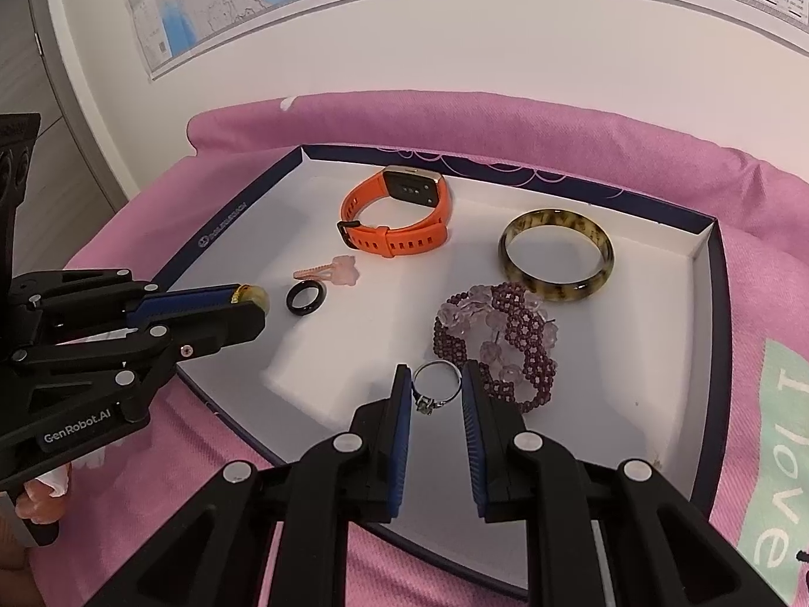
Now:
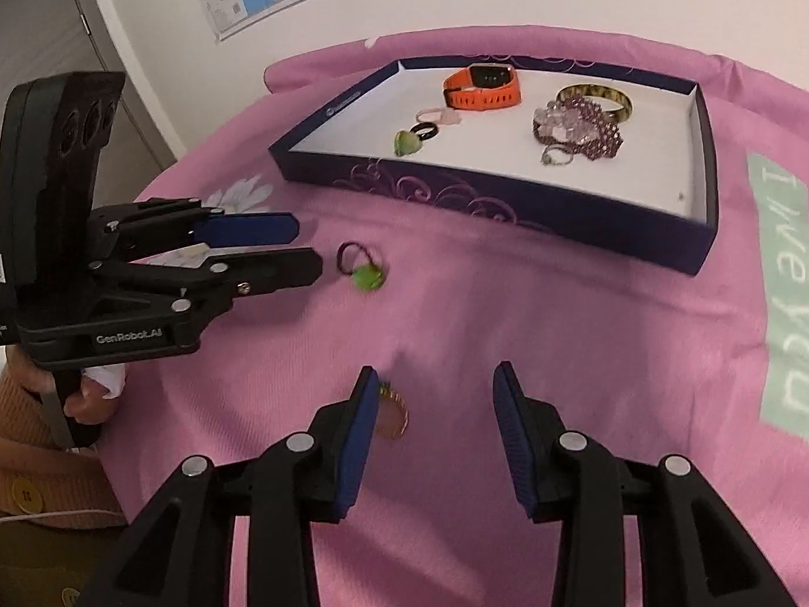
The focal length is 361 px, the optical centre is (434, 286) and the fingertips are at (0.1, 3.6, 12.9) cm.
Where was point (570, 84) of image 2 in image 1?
[526, 208]
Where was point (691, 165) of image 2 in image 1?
[686, 365]
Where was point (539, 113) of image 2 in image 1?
[446, 309]
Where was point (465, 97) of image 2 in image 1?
[365, 238]
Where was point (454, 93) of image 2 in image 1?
[351, 229]
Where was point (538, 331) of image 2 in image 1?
out of view
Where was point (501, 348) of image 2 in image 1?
out of view
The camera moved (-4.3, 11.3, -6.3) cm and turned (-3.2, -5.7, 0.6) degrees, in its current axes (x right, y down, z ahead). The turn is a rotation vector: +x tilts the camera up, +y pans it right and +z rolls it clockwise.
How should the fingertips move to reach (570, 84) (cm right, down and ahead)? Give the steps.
Same point in image 1: (526, 208)
Lens distortion: too large to triangulate
Depth: about 25.5 cm
Right of the camera: about 11.5 cm
Down from the camera: about -17.1 cm
Offset = (right, down, depth) - fingertips = (11.5, -17.1, 25.5) - (0.1, 3.6, 12.9) = (11.4, -20.7, 12.6) cm
Between the fingers? no
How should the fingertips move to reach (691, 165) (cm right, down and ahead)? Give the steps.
Same point in image 1: (686, 365)
Lens distortion: too large to triangulate
Depth: about 17.9 cm
Right of the camera: about 16.5 cm
Down from the camera: about -7.8 cm
Offset = (right, down, depth) - fingertips = (16.5, -7.8, 17.9) - (0.1, 3.6, 12.9) = (16.4, -11.4, 5.0) cm
Between the fingers? no
